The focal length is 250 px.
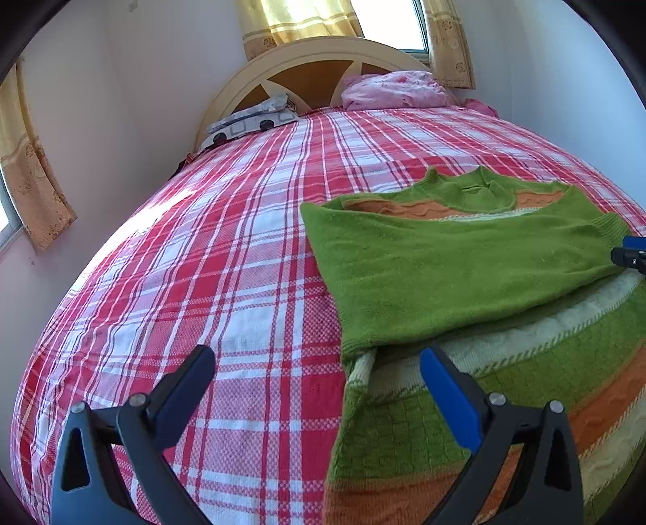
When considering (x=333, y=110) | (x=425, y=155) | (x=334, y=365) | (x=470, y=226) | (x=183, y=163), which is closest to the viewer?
(x=334, y=365)

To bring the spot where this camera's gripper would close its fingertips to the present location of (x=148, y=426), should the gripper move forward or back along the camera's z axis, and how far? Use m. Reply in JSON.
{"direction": "back", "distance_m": 0.077}

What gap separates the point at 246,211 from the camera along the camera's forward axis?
1.140ft

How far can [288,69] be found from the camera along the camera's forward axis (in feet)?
3.763

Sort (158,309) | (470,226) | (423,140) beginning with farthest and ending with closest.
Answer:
(423,140) → (158,309) → (470,226)

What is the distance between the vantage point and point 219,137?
113.9cm

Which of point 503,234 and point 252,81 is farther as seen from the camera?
point 252,81

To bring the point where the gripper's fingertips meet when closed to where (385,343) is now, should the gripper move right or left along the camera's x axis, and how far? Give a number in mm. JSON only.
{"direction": "right", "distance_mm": 39}

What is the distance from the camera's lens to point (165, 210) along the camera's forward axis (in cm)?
51.0

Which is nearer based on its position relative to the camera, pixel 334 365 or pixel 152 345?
pixel 334 365

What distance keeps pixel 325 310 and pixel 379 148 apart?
0.414m

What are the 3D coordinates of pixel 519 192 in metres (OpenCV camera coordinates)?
(0.271, -0.111, 0.231)

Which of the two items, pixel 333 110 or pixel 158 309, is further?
pixel 333 110

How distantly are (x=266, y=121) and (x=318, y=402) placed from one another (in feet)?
4.477

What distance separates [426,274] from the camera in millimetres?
159

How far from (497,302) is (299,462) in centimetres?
14.9

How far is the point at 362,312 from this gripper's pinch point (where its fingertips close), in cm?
3.5

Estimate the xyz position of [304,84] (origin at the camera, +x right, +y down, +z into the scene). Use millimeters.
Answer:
(-64, -1211, 1217)

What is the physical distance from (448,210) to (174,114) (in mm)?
1928

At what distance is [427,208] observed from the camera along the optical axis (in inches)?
9.64

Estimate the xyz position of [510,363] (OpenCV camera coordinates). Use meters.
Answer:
(0.117, 0.052, 0.107)

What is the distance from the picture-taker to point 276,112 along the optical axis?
3.690 feet

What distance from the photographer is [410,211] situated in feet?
0.808

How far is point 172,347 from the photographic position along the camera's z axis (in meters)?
0.191

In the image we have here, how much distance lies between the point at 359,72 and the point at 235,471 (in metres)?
1.768

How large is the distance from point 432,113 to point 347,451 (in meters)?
1.100

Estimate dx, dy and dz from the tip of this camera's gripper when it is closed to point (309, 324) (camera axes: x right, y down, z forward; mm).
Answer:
(-4, 1, 49)
